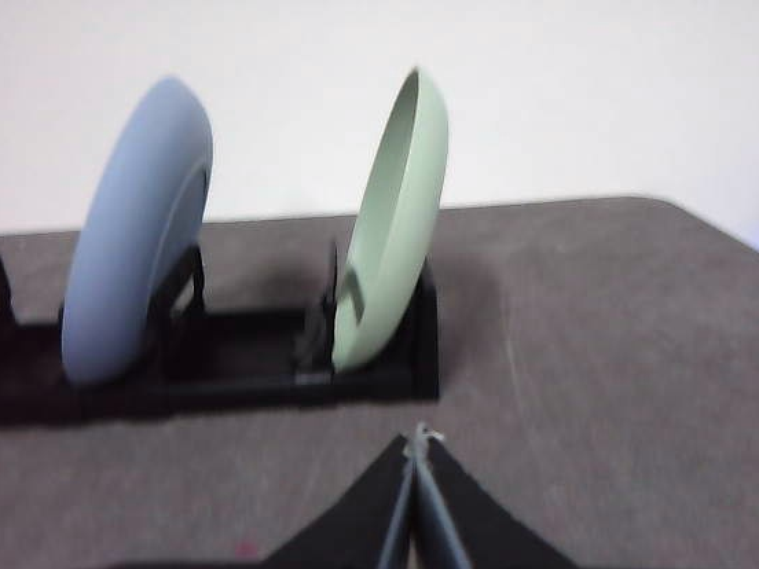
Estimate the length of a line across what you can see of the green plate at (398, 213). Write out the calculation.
Real size ≈ 16.8 cm
Edges: (354, 367), (435, 83)
Size in the image = √((435 − 354)² + (367 − 83)²) = 295 px
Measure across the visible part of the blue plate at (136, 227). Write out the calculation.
Real size ≈ 17.5 cm
Edges: (81, 383), (193, 95)
Size in the image = √((193 − 81)² + (383 − 95)²) = 309 px
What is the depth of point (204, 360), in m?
0.437
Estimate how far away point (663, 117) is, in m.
0.738
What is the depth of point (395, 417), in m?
0.384
